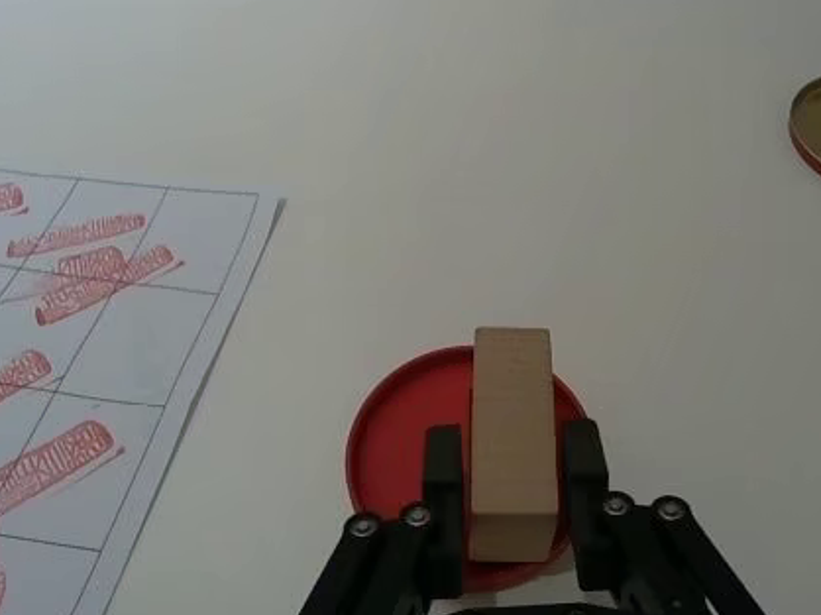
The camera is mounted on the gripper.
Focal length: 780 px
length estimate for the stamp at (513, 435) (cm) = 5.0
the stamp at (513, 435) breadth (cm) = 1.8
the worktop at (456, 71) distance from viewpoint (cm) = 31.1
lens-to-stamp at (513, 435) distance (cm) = 16.4
